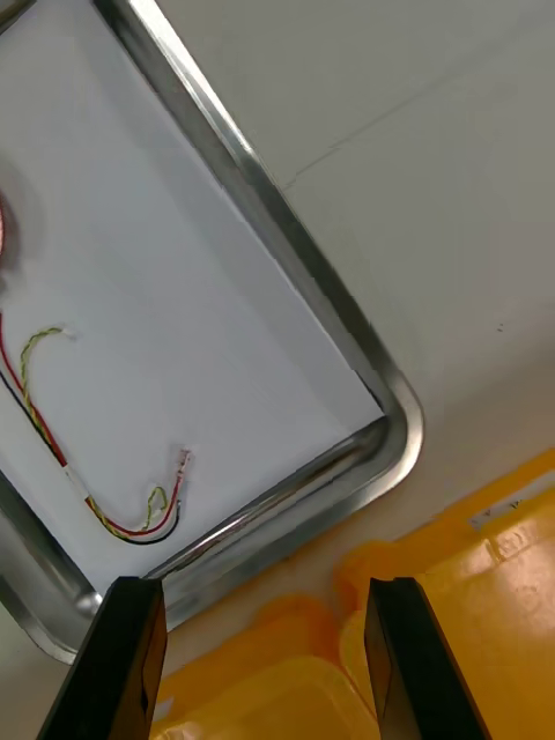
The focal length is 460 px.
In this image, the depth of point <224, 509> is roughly 28 cm.
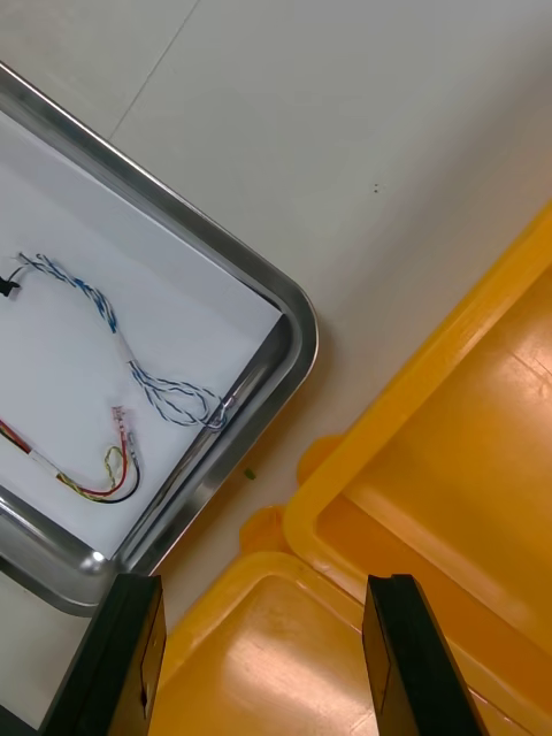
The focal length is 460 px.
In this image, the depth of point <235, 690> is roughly 33 cm.
